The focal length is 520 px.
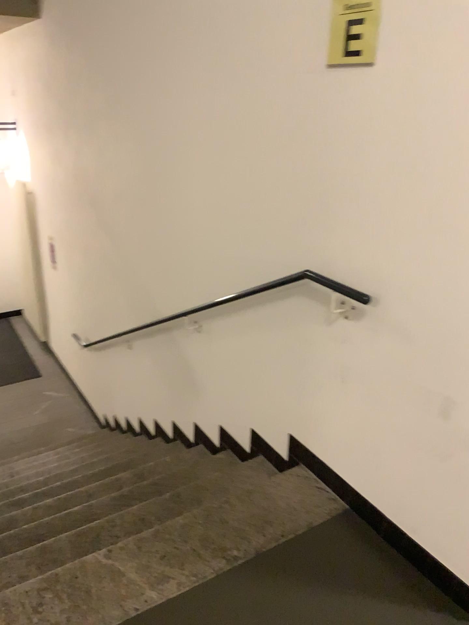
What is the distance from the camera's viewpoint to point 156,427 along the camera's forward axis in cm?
372

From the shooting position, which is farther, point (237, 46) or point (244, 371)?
point (244, 371)

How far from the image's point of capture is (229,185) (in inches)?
95.1

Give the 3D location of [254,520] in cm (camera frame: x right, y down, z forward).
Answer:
(8, 81, 196)

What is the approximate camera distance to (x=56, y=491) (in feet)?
9.40

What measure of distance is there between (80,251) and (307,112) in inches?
109

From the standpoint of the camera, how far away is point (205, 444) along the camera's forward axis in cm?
305

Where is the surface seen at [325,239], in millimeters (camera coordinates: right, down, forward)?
(336, -245, 1914)

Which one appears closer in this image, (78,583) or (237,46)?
(78,583)

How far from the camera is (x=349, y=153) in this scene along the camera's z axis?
173 cm

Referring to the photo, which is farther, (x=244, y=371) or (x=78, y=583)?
(x=244, y=371)

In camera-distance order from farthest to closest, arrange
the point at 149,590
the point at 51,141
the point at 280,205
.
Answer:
1. the point at 51,141
2. the point at 280,205
3. the point at 149,590

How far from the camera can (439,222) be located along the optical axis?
4.85 feet

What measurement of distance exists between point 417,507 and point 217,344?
134 cm

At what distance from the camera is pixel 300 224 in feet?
6.64

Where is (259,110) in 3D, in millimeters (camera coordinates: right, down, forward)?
(104, -803, 2131)

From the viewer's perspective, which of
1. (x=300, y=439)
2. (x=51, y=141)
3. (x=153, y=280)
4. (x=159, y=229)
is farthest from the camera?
(x=51, y=141)

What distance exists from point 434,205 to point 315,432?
1094 mm

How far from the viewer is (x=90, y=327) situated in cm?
448

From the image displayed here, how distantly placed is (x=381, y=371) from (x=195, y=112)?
1.59m

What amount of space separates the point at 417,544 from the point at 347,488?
0.35m

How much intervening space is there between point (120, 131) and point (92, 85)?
45cm

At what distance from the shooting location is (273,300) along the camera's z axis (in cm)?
227
